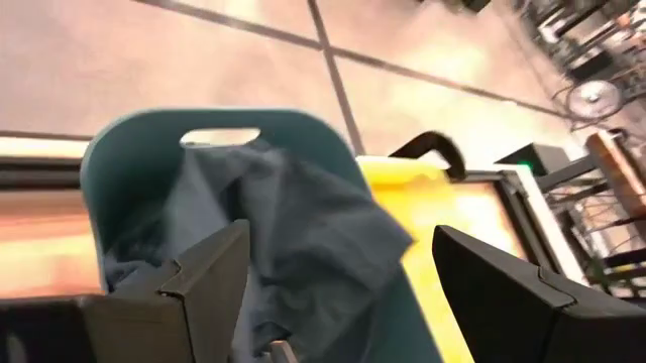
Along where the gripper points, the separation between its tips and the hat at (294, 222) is 11.2 cm.
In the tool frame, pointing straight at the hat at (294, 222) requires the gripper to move down.
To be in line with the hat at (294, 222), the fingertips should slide 3.3 cm left.
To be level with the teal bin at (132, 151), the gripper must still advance 10.2 cm.
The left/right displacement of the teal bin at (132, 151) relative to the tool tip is 13.2 cm left.
